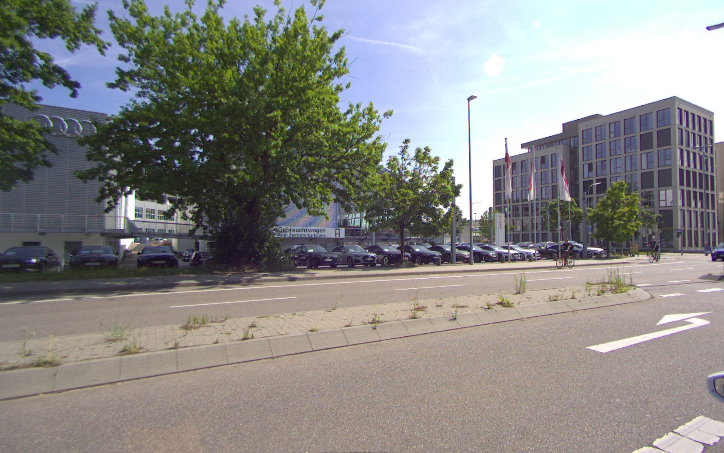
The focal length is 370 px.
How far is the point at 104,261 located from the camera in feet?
51.2

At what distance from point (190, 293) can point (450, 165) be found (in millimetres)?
17211

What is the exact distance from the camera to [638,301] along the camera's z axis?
320 inches

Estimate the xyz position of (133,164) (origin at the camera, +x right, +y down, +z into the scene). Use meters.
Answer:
(-8.69, -2.35, 13.97)

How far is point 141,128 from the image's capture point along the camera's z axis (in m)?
13.2

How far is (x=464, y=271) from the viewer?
1776 centimetres

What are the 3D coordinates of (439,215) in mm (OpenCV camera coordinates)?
(4339, -779, 21630)

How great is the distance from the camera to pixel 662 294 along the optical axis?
915 centimetres

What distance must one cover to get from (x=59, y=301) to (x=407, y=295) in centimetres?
799

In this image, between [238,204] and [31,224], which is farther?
[31,224]

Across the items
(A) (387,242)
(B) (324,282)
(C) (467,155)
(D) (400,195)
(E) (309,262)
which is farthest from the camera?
(A) (387,242)

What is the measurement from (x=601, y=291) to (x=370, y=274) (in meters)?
9.32

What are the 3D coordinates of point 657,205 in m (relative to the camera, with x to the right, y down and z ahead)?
(53.30, -4.14, 67.75)

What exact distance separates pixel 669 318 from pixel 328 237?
114ft

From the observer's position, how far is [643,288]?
1000 cm

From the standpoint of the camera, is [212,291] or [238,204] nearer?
[212,291]

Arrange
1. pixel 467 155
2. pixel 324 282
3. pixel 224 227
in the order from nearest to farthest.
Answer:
pixel 324 282, pixel 224 227, pixel 467 155

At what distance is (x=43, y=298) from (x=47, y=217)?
25.0 m

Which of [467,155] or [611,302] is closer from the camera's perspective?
[611,302]

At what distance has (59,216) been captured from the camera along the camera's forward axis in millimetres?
28597

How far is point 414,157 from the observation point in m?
22.4

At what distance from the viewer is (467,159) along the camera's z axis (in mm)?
23421

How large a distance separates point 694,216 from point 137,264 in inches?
3536
